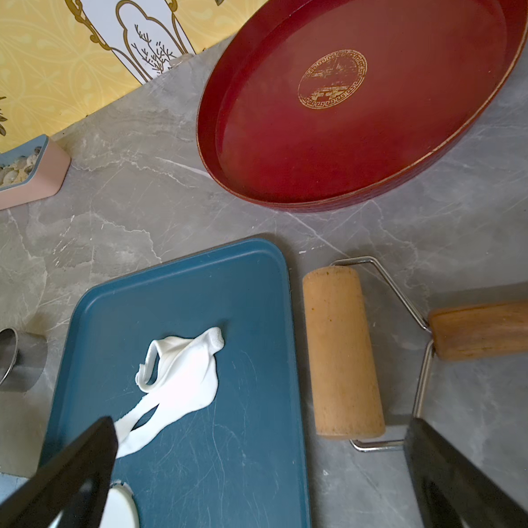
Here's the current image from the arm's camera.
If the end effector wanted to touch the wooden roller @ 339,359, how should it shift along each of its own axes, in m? right 0.049 meters, then down 0.039 meters, then forward 0.073 meters
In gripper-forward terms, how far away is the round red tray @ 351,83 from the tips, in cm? approximately 27.3 centimeters
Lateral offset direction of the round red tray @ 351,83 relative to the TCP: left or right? right
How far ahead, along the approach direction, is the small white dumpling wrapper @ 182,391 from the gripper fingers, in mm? approximately 116 millimeters
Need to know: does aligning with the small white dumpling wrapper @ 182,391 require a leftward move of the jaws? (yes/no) yes
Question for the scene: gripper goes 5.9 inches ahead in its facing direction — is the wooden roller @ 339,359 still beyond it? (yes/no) no
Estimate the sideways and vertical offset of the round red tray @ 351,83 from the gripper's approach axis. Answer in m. right 0.091 meters, then up 0.102 meters
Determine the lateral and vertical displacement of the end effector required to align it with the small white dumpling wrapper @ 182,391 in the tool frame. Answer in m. left 0.062 meters, then down 0.113 meters
